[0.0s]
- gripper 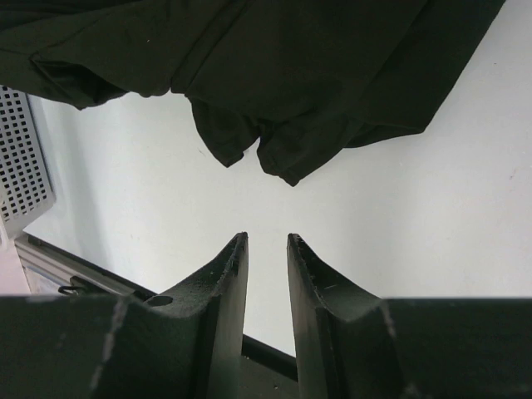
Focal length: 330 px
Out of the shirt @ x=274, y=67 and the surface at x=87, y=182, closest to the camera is the shirt @ x=274, y=67.
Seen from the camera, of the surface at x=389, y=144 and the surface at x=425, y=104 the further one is the surface at x=389, y=144.
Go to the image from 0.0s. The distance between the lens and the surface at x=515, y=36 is 0.22 m.
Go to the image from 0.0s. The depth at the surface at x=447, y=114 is 0.25 m.
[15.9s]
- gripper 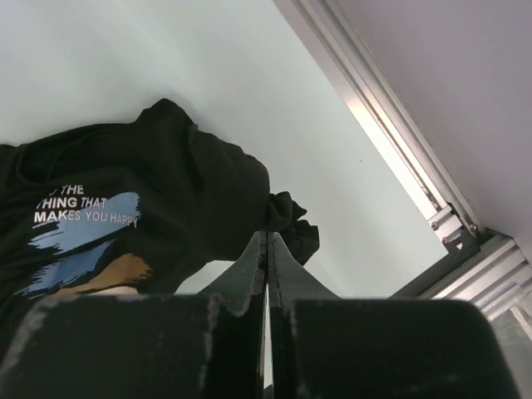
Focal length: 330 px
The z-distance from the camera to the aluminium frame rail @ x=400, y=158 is 0.47 m.
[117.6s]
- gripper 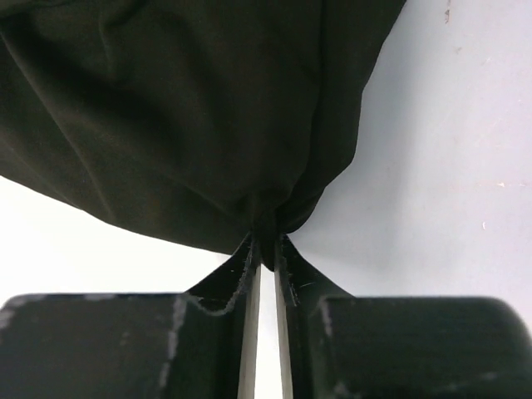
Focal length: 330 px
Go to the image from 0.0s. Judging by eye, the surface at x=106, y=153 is 0.46 m from the camera.
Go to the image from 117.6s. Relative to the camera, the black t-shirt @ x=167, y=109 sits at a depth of 0.12 m.
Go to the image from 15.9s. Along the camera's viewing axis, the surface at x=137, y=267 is 0.39 m out.
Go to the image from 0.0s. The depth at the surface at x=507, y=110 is 0.23 m.
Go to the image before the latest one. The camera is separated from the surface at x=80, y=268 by 0.42 m.
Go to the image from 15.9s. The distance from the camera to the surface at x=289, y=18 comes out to 0.42 m.
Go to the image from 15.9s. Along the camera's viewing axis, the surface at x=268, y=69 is 0.41 m out.
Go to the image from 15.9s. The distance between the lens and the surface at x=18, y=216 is 0.40 m.
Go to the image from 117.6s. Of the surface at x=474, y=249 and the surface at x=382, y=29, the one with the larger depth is the surface at x=474, y=249.
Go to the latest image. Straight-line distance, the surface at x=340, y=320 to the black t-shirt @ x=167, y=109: 0.11 m.
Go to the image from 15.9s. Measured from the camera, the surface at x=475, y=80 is 0.31 m away.
